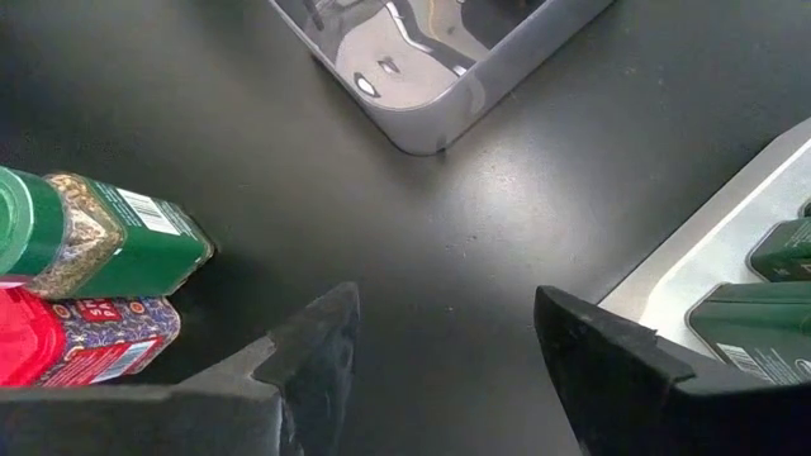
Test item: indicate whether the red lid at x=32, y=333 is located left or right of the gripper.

Left.

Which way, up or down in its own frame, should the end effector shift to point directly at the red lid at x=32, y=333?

Down.

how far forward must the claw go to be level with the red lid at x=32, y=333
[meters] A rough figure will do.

0.05 m.

